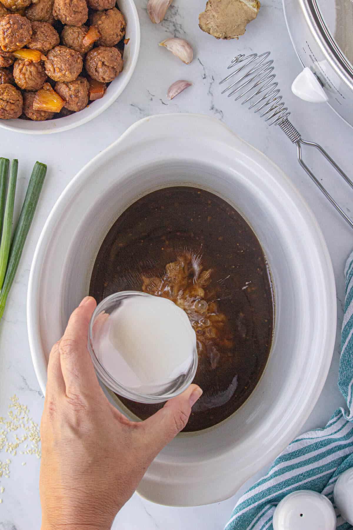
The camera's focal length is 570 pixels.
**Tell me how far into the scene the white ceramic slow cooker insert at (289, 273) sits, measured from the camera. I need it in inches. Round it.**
20

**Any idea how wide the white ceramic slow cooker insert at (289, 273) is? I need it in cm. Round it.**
27

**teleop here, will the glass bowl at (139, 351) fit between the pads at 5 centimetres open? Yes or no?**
no

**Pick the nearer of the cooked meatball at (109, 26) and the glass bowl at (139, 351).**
glass bowl

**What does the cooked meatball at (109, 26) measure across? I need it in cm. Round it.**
3

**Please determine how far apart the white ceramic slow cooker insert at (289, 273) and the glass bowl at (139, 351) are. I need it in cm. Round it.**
16

